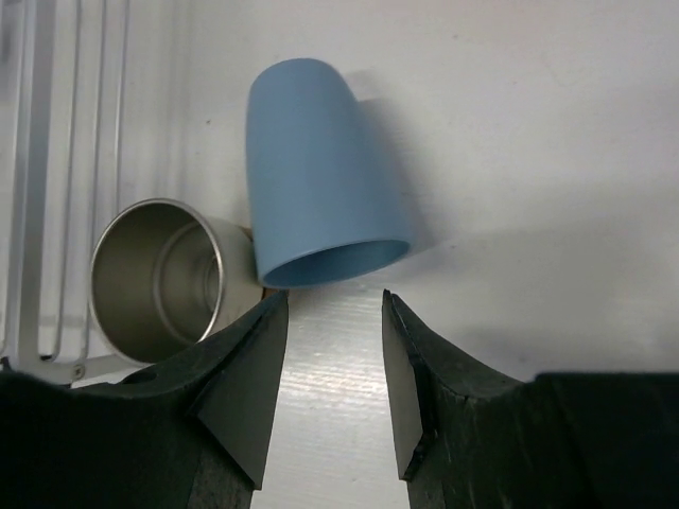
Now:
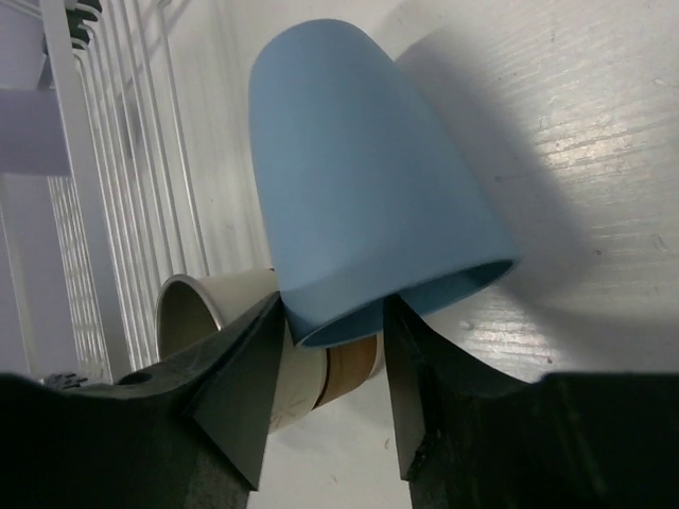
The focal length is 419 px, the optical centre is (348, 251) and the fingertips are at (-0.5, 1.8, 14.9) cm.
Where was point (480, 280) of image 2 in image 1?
[388, 257]
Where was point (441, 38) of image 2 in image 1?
[382, 103]
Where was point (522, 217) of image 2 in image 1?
[413, 220]
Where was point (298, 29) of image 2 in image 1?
[299, 63]
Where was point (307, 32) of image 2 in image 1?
[306, 67]
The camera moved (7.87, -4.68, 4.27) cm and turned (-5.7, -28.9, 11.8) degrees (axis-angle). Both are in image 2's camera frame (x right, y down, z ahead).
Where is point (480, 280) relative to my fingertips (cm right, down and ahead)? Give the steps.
Same point in image 1: (388, 257)
Lens distortion: small
With the camera's turn undone = (388, 257) rotated by (5.7, 28.9, -11.8) degrees = (629, 176)
Disparity in x = 629 − 480 = 149 px
Pixels from centre = 629 − 348 = 281 px
Depth = (focal length × move right − pixels from centre × move ahead) / disparity = (419 × 7.87 − 281 × 4.27) / 149 = (3297.53 − 1199.87) / 149 = 2097.66 / 149 = 14.1 cm
Right of the camera = (x − centre x) × depth / focal length = (480 − 348) × 14.1 / 419 = 4.4 cm
Down from the camera = (y − centre y) × depth / focal length = (280 − 251) × 14.1 / 419 = 1.0 cm
Offset = (right, down, depth) − fingertips = (4.4, 1.0, 14.1) − (-0.5, 1.8, 14.9) = (4.9, -0.8, -0.8) cm
Between the fingers? maybe
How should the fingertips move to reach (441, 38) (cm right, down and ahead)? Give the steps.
Same point in image 1: (382, 103)
Lens distortion: small
With the camera's turn undone = (382, 103) rotated by (5.7, 28.9, -11.8) degrees = (585, -7)
Disparity in x = 585 − 441 = 144 px
Pixels from centre = 585 − 348 = 237 px
Depth = (focal length × move right − pixels from centre × move ahead) / disparity = (419 × 7.87 − 237 × 4.27) / 144 = (3297.53 − 1011.99) / 144 = 2285.54 / 144 = 15.9 cm
Right of the camera = (x − centre x) × depth / focal length = (441 − 348) × 15.9 / 419 = 3.5 cm
Down from the camera = (y − centre y) × depth / focal length = (38 − 251) × 15.9 / 419 = -8.1 cm
Offset = (right, down, depth) − fingertips = (3.5, -8.1, 15.9) − (-0.5, 1.8, 14.9) = (4.0, -9.9, 1.0) cm
Between the fingers? no
